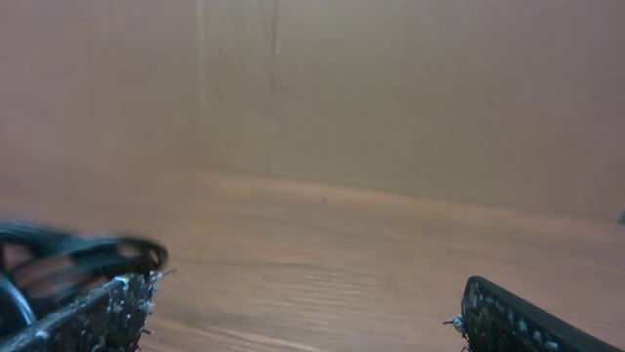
Prompt: From this vantage point, how far off is point (354, 225)? A rough figure will do.
Response: Approx. 504 mm

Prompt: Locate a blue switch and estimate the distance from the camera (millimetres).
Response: No blue switch in view

Prompt: What's the depth of point (406, 33) in this frame? A rough figure will do.
Response: Approx. 525 mm

